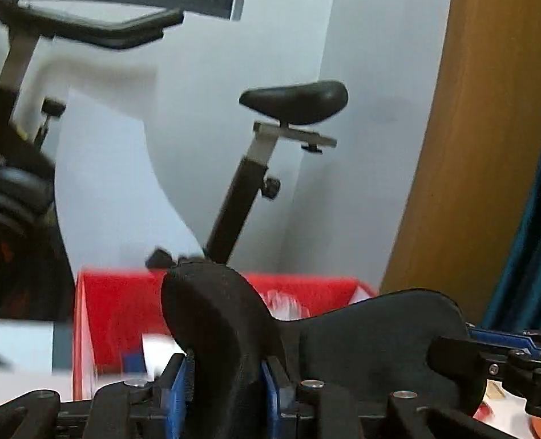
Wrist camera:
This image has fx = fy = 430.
**Question:** what is distance of the surface at (146, 65) to the camera
(Unit: cm)
**Answer:** Around 106 centimetres

**Question:** Determine whether the red box at (116, 313) is positioned farther from the camera than the surface at (403, 136). Write 1 for yes and 0 for no.
**Answer:** 0

**Question:** From this vantage point, how far off is the surface at (446, 413)? (Unit: cm)
**Answer:** Around 8 centimetres

**Question:** Distance of the surface at (293, 435) relative to the red box at (116, 313)? (Unit: cm)
**Answer:** Around 32 centimetres

**Question:** What's the additional depth of the surface at (467, 37) compared with the surface at (293, 435)? (Unit: cm)
**Answer:** Around 58 centimetres

**Question:** Is the surface at (269, 213) in excess of 70 centimetres from the lens? Write 1 for yes and 0 for no.
**Answer:** 1

**Question:** How far away from the viewer does the surface at (16, 338) sit? (Unit: cm)
**Answer:** Around 42 centimetres

**Question:** how far is the surface at (403, 136) from the surface at (446, 413) in real life
(Unit: cm)
**Answer:** Around 84 centimetres

